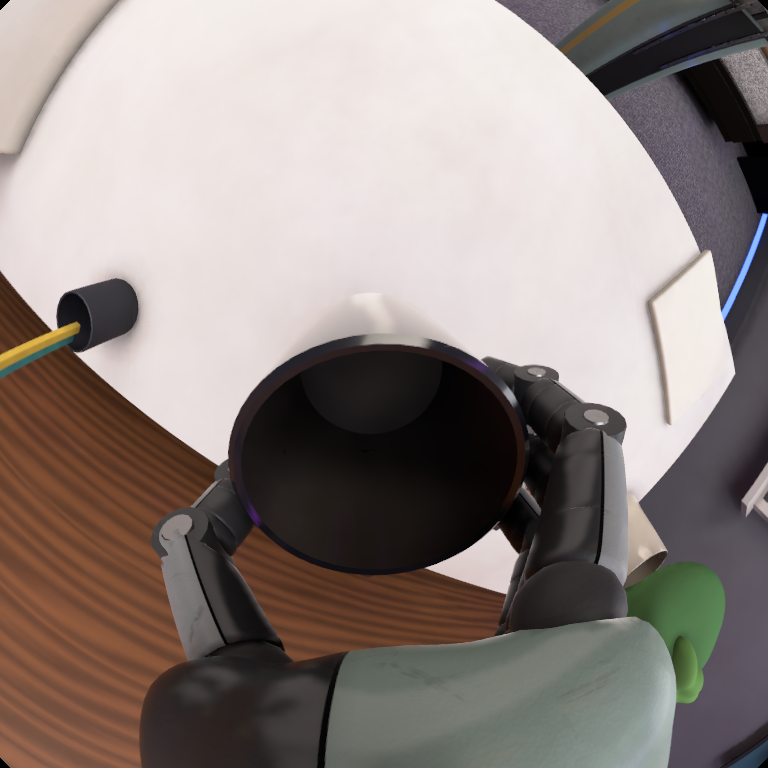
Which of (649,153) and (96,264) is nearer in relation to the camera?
(96,264)

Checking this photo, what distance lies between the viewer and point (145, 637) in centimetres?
23.9

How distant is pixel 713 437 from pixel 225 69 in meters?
2.125

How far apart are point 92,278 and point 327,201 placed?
30.4 cm

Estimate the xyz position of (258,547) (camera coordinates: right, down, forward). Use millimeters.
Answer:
(-226, 294, 501)

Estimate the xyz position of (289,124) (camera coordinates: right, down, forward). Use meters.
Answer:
(-0.091, -0.249, 0.231)

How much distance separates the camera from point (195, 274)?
0.281 m

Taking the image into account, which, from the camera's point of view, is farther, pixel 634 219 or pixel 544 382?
pixel 634 219

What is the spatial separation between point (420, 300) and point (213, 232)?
22.1cm

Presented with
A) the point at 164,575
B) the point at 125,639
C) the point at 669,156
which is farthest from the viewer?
the point at 669,156

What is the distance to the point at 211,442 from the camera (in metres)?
0.357

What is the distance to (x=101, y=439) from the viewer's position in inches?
16.14

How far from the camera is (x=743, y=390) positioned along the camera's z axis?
3.069 feet

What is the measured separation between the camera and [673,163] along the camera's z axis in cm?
83.1

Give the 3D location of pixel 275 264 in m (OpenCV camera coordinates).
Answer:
(-0.105, -0.116, 0.286)

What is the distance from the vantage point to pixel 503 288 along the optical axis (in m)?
0.309

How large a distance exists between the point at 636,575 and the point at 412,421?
1.960 feet

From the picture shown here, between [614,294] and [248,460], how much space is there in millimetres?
416

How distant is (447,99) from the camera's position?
0.228m

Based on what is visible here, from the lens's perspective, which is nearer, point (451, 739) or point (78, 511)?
point (451, 739)

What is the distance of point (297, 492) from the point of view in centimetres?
12.1

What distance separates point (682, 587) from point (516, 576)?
44.3 centimetres

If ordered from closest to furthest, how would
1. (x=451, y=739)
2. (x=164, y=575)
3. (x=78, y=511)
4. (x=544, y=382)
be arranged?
(x=451, y=739) < (x=164, y=575) < (x=544, y=382) < (x=78, y=511)
